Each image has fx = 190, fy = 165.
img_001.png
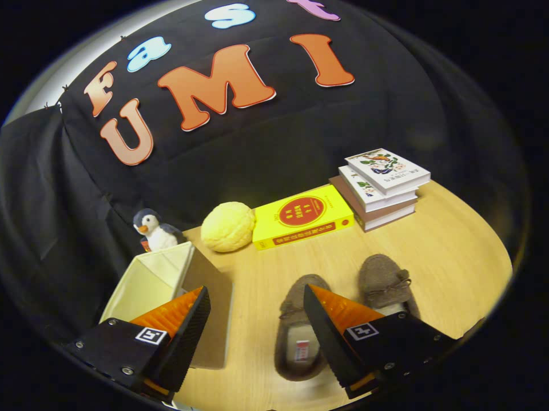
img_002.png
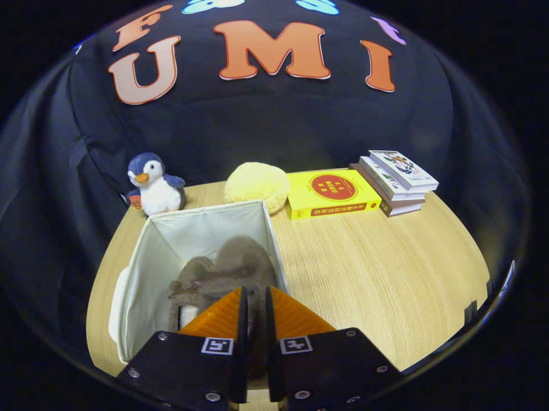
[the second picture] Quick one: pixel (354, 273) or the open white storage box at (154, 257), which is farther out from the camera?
Pixel (354, 273)
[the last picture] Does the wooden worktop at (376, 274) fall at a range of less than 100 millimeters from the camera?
No
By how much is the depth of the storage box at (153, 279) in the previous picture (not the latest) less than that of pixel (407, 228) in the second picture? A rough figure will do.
72 millimeters
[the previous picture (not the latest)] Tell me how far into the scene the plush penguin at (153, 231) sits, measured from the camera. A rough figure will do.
509 millimeters
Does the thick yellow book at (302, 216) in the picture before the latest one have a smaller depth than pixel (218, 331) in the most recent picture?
No
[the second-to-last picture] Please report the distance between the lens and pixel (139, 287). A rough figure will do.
294 millimeters
